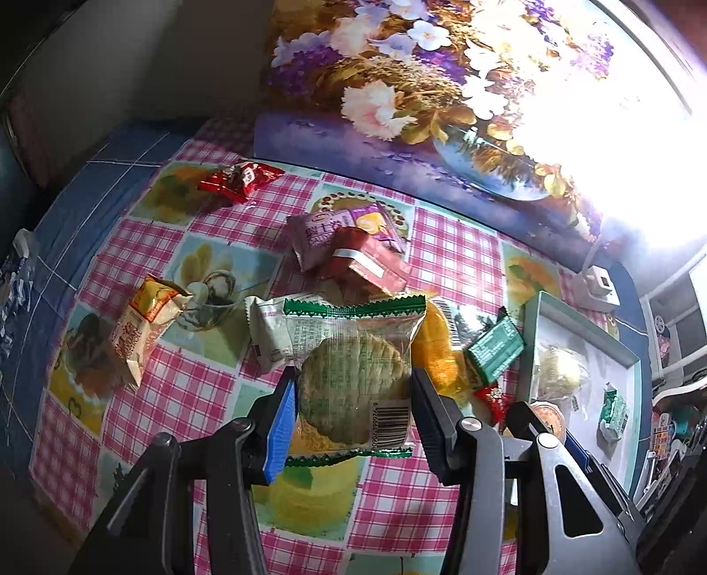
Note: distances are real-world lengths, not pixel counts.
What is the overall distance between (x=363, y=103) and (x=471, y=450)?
331mm

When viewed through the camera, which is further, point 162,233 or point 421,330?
point 162,233

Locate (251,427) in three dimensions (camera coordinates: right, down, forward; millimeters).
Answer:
(-31, 38, 74)

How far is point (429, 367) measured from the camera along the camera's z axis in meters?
0.193

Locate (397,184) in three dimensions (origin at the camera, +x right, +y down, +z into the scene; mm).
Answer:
(57, -153, 321)

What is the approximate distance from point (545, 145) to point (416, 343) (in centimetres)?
29.2

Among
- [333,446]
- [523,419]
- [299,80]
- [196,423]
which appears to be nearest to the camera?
[333,446]

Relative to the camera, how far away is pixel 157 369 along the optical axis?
19.6cm

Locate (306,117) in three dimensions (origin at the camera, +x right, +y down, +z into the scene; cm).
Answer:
(-5.6, -22.9, 27.4)

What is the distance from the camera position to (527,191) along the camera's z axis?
27.6cm

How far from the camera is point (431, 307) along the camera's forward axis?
206mm

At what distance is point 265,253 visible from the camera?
0.857 ft

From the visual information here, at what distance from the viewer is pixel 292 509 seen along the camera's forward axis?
16.8 cm

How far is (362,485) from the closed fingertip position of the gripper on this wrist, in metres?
0.125

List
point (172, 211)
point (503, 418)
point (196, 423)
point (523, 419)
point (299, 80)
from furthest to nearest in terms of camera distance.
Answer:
1. point (172, 211)
2. point (299, 80)
3. point (503, 418)
4. point (196, 423)
5. point (523, 419)

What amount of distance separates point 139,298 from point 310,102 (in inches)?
11.12

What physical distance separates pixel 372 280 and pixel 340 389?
0.131 m

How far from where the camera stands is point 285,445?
0.272ft

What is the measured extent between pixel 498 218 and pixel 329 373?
0.329 m

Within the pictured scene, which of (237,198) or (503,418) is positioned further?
(237,198)

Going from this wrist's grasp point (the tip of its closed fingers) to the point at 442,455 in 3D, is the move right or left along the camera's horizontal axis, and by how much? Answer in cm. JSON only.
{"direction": "right", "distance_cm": 2.7}

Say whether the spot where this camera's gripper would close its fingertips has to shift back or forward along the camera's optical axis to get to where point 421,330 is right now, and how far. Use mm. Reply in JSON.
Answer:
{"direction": "forward", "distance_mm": 68}

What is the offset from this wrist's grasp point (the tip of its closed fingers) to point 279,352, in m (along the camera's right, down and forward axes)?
(-0.057, 0.004, 0.075)

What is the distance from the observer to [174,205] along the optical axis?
27.3 centimetres

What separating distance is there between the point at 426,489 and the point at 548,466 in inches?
7.05

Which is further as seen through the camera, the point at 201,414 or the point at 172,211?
the point at 172,211

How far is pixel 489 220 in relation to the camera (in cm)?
32.2
